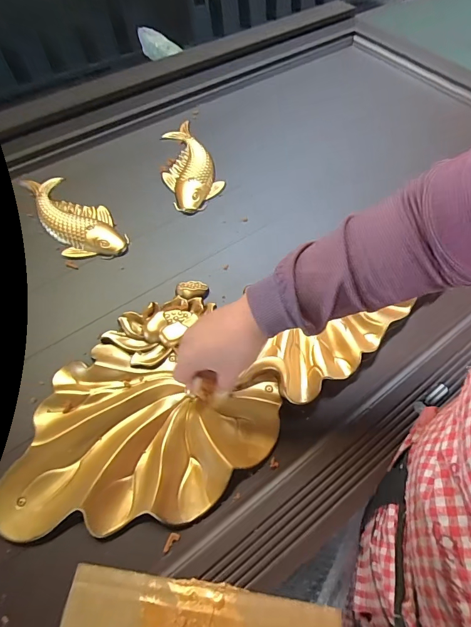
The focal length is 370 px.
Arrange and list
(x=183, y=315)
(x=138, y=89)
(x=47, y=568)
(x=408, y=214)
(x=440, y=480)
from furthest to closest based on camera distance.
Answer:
(x=138, y=89), (x=183, y=315), (x=47, y=568), (x=408, y=214), (x=440, y=480)

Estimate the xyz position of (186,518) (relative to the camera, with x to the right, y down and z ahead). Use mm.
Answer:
(-55, 231, 420)

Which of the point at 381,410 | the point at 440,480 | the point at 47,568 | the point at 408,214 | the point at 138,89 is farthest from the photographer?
the point at 138,89

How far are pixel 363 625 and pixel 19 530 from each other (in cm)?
38.7

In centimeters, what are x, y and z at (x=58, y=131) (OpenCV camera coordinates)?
(-37.1, -38.2, 78.4)

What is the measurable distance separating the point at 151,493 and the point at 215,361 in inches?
6.76

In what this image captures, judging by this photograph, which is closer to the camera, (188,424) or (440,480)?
(440,480)

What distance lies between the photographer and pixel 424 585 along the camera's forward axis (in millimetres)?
260

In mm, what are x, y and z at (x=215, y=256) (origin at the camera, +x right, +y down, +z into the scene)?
(-33, -96, 631)

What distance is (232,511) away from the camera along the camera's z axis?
42.4 centimetres

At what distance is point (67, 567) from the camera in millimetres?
401

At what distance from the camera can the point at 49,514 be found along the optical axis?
0.420 meters

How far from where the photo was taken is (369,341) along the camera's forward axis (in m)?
0.534

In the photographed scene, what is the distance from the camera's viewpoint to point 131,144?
79.8cm

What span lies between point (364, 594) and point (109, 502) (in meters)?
0.300

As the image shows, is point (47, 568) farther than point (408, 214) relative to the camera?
Yes

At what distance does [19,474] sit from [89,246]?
1.187ft

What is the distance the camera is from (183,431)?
47.2cm

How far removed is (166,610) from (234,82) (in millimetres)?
1022

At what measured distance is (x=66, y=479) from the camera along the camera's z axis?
0.439 m

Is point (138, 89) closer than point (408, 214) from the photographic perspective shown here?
No

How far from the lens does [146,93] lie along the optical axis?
2.776ft

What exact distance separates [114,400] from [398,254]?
1.256 feet
